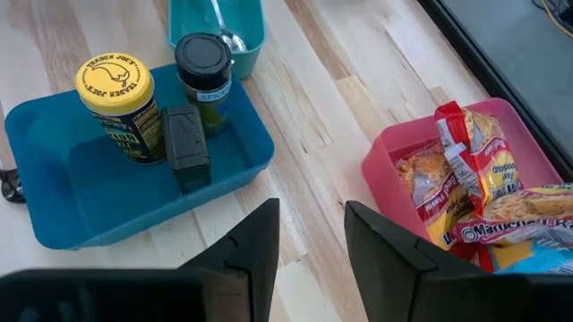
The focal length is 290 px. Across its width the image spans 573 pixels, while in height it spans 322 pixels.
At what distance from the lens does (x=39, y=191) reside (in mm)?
220

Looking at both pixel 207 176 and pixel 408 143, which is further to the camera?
pixel 408 143

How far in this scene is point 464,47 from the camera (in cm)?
44.3

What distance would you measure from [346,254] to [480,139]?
175 mm

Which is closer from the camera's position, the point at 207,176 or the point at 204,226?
the point at 207,176

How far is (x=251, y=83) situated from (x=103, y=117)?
182mm

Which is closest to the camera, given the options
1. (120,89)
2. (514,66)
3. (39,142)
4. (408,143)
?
(120,89)

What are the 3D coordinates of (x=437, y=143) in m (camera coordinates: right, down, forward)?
(0.167, -0.020, 0.321)

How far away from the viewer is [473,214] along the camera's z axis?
10.81 inches

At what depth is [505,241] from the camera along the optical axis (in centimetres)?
25.3

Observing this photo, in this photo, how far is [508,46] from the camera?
74.68 inches

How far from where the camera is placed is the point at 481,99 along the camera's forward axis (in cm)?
42.6

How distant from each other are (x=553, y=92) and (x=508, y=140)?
81.83 inches

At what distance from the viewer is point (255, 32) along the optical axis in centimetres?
34.3

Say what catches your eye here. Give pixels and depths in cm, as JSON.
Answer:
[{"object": "yellow lid", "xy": [113, 103], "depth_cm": 19.7}, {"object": "black lid", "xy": [203, 75], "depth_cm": 22.8}, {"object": "small black box", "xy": [186, 148], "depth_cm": 22.4}]

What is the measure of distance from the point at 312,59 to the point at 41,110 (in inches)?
11.76

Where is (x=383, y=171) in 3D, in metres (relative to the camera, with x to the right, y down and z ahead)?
(0.098, 0.009, 0.293)

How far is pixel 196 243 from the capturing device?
27.9cm
